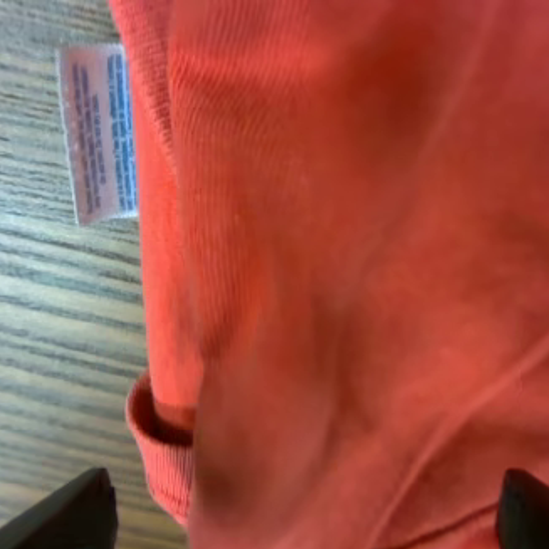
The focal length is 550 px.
**Should a centred tool travel towards or away from the left side of the frame to grab the red cloth located at 496,227?**
away from

**To retreat from the red cloth located at 496,227, should a gripper at the image's centre head right or left in the picture?**
left

